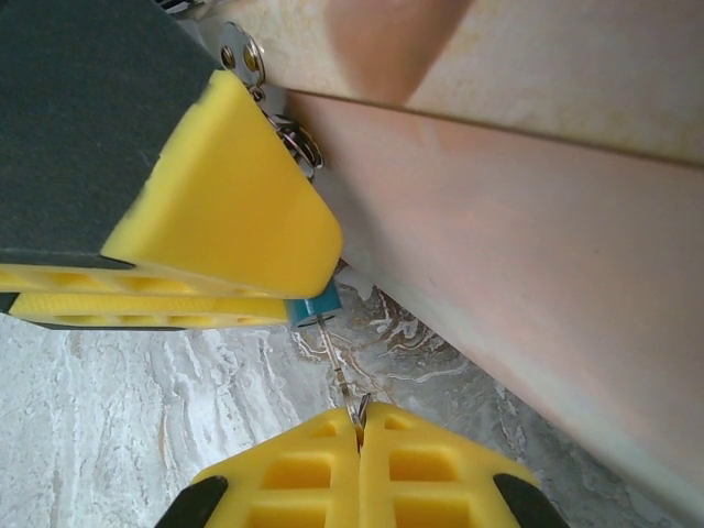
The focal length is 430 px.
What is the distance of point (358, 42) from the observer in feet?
0.219

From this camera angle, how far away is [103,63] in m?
0.063

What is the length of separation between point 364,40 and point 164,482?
0.609ft

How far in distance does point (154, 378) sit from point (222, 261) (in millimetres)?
168

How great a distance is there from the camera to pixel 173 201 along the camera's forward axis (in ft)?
0.205

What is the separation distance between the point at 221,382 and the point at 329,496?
147 mm

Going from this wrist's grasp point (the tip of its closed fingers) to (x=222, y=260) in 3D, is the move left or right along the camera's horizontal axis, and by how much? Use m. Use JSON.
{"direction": "left", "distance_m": 0.022}

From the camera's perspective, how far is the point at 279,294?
8.1 centimetres

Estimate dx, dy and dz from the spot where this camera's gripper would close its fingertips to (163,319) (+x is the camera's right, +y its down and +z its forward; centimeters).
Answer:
(-4.6, -2.2, 0.9)

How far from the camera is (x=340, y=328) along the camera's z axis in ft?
0.616

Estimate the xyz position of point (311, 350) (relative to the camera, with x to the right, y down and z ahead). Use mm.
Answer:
(-18, 37, 186)

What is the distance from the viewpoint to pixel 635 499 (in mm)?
124

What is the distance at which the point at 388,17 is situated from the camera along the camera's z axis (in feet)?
0.195

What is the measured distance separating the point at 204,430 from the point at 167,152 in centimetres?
15.3

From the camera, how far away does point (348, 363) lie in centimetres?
17.7

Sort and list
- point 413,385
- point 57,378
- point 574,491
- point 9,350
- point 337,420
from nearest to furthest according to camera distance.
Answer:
1. point 337,420
2. point 574,491
3. point 413,385
4. point 57,378
5. point 9,350

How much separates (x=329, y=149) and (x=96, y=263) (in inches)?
2.15

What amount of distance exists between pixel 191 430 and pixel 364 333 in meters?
0.086

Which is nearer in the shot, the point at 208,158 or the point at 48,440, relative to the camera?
the point at 208,158

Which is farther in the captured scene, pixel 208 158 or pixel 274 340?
pixel 274 340

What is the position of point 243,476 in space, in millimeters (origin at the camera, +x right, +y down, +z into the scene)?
(-17, 32, 64)

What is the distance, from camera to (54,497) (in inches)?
7.52

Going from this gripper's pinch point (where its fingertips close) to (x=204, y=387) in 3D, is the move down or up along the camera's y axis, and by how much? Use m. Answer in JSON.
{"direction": "down", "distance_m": 0.021}

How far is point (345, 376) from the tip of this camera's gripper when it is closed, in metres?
0.082

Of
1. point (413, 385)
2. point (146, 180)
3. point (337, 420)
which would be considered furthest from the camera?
point (413, 385)

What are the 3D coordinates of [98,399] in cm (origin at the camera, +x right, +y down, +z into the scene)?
(-12.8, 6.8, 21.3)

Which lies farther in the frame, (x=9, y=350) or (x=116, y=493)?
(x=9, y=350)
